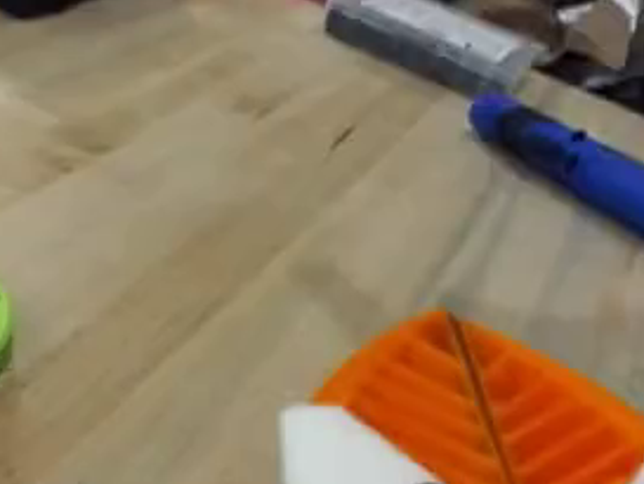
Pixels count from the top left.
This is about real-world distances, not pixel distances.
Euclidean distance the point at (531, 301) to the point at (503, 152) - 217 mm
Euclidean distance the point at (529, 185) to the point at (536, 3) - 946 mm
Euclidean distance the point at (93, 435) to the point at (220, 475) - 57 mm
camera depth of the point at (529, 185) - 704 mm
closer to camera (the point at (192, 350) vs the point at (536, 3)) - the point at (192, 350)
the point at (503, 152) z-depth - 743 mm
